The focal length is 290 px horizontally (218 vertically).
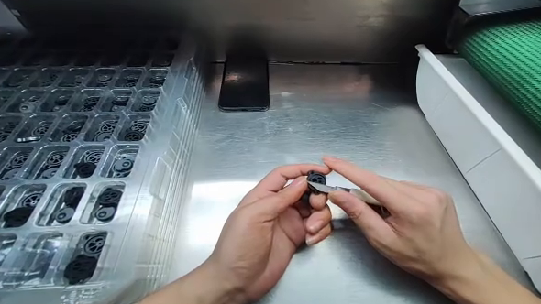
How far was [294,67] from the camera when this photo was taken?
0.512m

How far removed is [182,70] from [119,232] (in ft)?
0.870

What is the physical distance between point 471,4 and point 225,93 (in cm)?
40.0

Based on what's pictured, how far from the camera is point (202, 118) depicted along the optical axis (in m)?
0.436

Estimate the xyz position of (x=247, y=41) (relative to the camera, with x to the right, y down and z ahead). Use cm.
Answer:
(-4.8, -29.4, 53.4)

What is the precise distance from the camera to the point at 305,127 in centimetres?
42.6

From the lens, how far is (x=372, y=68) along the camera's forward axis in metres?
0.527

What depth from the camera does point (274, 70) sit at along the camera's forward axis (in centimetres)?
50.4

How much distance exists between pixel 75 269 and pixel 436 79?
47.6 cm

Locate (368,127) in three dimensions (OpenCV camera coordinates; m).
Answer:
(0.153, -0.052, 0.433)

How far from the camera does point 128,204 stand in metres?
0.280

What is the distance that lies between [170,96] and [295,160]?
0.643ft

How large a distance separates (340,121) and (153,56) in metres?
0.310

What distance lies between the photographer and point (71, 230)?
0.283 metres

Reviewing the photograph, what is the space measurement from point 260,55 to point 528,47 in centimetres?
41.3

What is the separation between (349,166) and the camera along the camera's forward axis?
0.274 metres

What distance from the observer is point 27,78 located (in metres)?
0.378

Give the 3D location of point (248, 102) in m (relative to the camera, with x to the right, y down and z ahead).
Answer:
(-0.036, -0.107, 0.455)
